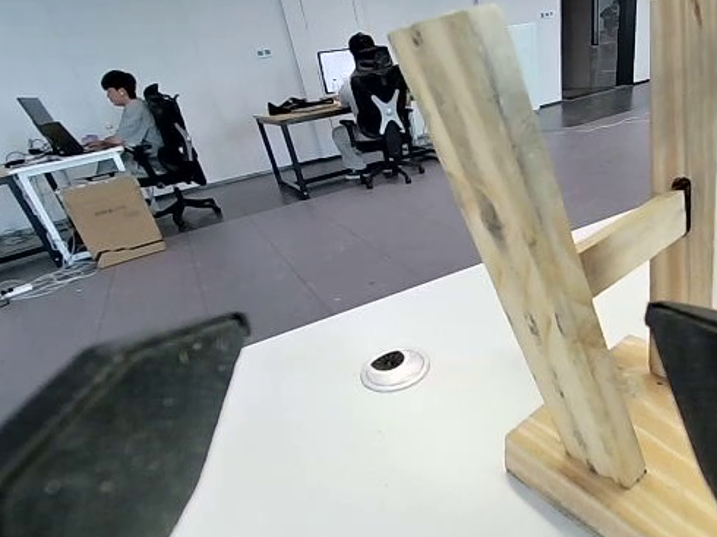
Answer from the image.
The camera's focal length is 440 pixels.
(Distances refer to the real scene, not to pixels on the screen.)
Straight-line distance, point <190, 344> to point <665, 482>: 21.9 cm.
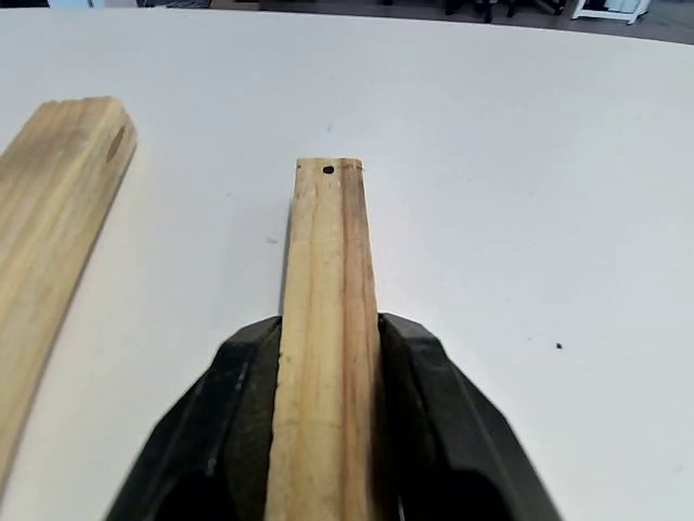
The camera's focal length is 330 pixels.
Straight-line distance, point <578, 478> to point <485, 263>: 7.1 cm.
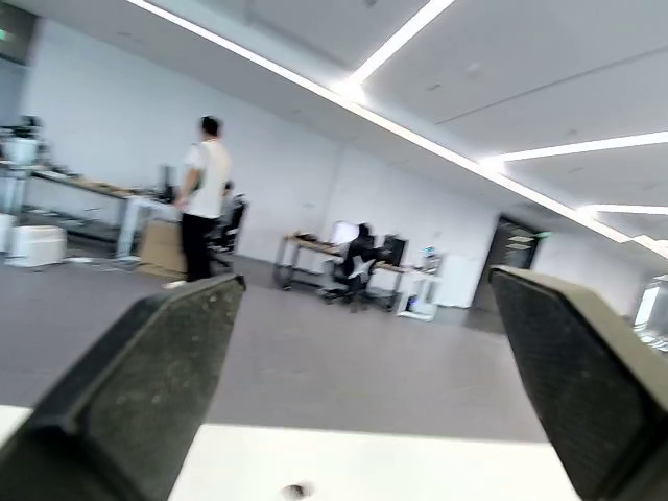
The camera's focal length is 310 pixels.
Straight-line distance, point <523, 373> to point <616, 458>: 2.8 cm.
